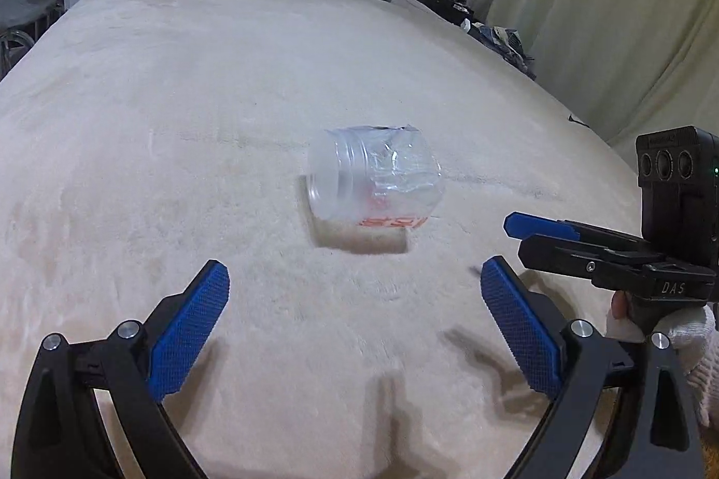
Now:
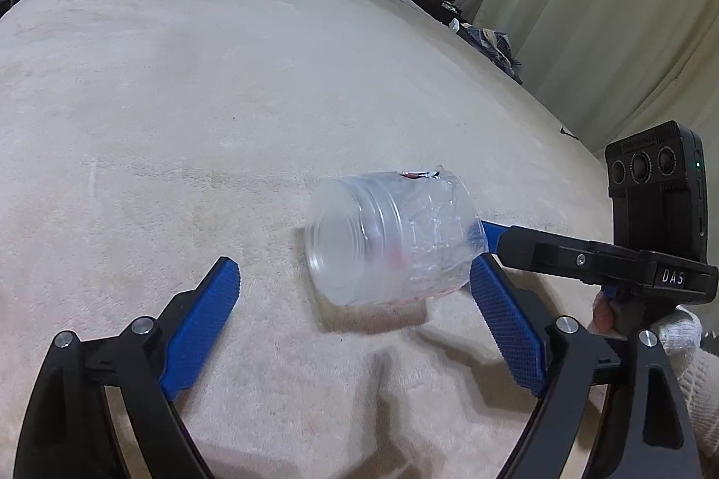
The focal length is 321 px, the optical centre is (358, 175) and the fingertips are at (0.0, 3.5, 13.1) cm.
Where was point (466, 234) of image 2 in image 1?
[421, 167]
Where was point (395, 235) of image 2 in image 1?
[363, 162]
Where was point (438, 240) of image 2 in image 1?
[396, 168]
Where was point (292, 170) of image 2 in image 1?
[299, 136]
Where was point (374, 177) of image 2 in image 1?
[352, 129]
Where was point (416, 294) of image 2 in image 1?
[384, 211]
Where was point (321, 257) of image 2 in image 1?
[317, 190]
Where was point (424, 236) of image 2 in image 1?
[384, 165]
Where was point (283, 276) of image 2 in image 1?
[289, 206]
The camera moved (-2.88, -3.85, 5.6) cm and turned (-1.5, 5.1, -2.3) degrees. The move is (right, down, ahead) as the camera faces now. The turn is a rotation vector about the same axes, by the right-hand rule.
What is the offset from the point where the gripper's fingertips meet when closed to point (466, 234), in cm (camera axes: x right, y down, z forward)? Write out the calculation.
Match in image 1: (421, 167)
Lens distortion: small
Corrected for the turn = (421, 167) rotated by (1.5, -5.1, 2.3) degrees = (392, 161)
Parallax in x = 392 − 466 = -74 px
Pixels from centre = 392 − 358 = 34 px
Depth = (focal length × move right − pixels from centre × move ahead) ÷ parallax = (321 × (-2.88) − 34 × 5.6) ÷ (-74) = (-924.48 − 190.4) ÷ (-74) = -1114.88 ÷ (-74) = 15.1 cm
Right of the camera ≈ 5.3 cm
Down from the camera ≈ 2.9 cm
Offset = (right, down, depth) − fingertips = (5.3, 2.9, 15.1) − (0.0, 3.5, 13.1) = (5.3, -0.6, 2.0) cm
Would the fingertips close on that exact spot? no
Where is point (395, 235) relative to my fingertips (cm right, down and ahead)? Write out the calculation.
Match in image 1: (363, 162)
Lens distortion: small
Corrected for the turn = (363, 162) rotated by (1.5, -5.1, 2.3) degrees = (335, 153)
Parallax in y = 153 − 235 = -82 px
Pixels from centre = 153 − 175 = -22 px
Depth = (focal length × move down − pixels from centre × move ahead) ÷ parallax = (321 × (-3.85) − (-22) × 5.6) ÷ (-82) = (-1235.85 − (-123.2)) ÷ (-82) = -1112.65 ÷ (-82) = 13.6 cm
Right of the camera = (x − centre x) × depth ÷ focal length = (395 − 358) × 13.6 ÷ 321 = 1.6 cm
Down from the camera = (y − centre y) × depth ÷ focal length = (235 − 175) × 13.6 ÷ 321 = 2.5 cm
Offset = (right, down, depth) − fingertips = (1.6, 2.5, 13.6) − (0.0, 3.5, 13.1) = (1.6, -1.0, 0.5) cm
Would the fingertips close on that exact spot? maybe
